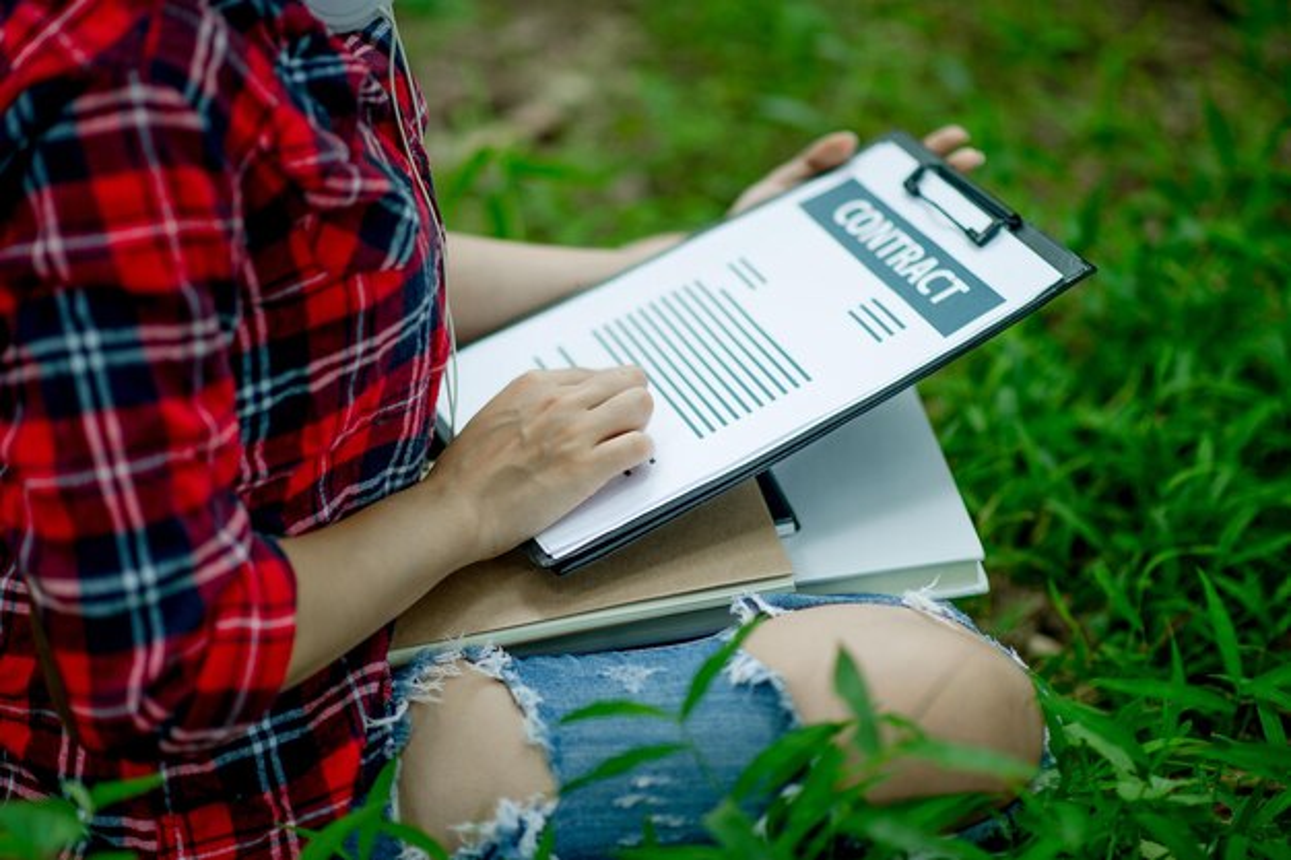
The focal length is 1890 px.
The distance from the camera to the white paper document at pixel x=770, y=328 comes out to 0.88 m.
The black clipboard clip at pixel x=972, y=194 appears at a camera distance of 0.90 m.
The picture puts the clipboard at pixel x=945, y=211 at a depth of 0.90 m.
